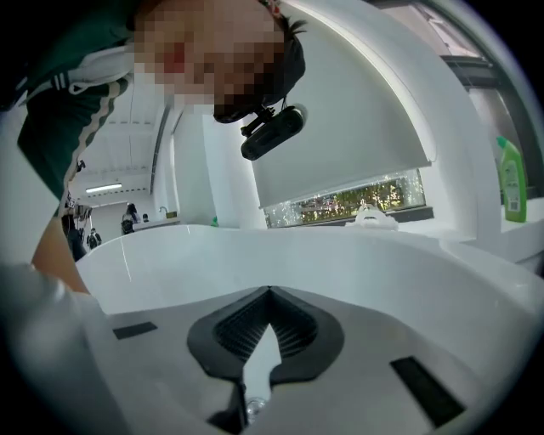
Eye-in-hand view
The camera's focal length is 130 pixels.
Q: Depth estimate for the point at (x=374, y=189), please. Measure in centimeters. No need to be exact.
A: approx. 48 cm
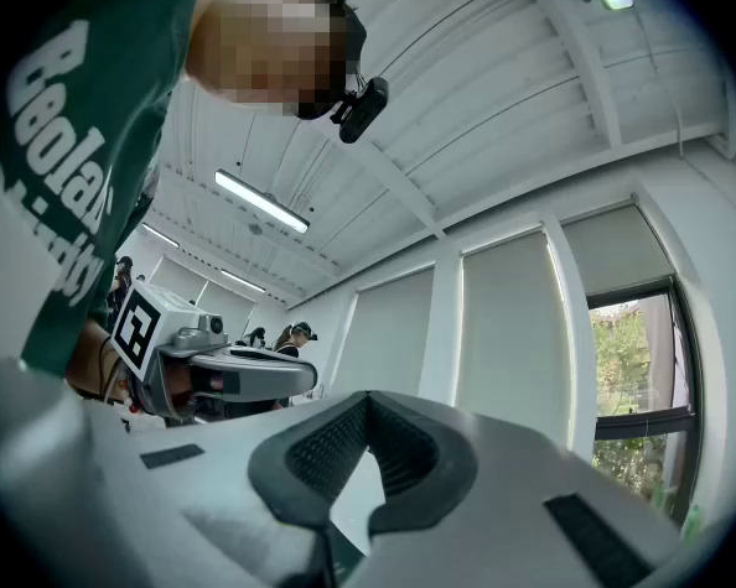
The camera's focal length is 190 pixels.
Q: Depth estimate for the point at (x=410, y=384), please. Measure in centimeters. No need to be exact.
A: approx. 132 cm
